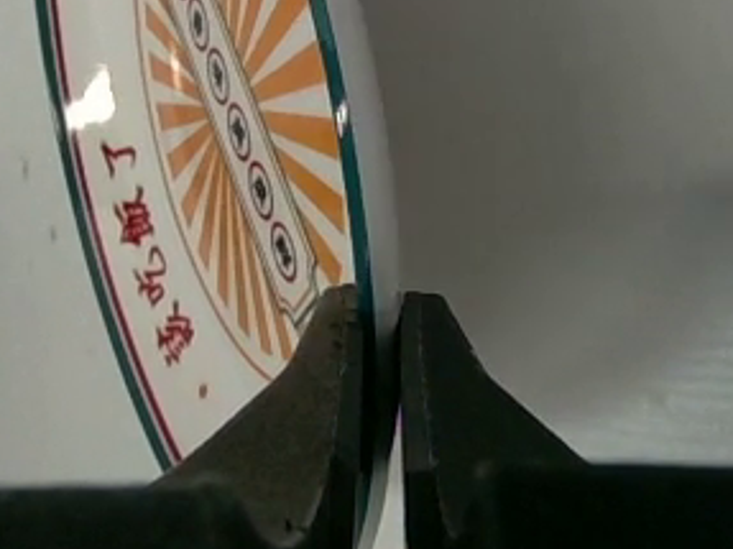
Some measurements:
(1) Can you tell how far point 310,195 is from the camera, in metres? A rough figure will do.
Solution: 0.19 metres
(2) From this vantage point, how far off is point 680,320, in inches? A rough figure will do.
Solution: 7 inches
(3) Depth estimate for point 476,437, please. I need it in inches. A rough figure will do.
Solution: 4 inches
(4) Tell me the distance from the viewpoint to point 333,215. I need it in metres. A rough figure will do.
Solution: 0.19 metres
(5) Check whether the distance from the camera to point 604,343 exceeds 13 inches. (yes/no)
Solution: no
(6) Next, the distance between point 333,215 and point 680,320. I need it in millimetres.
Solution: 65 millimetres
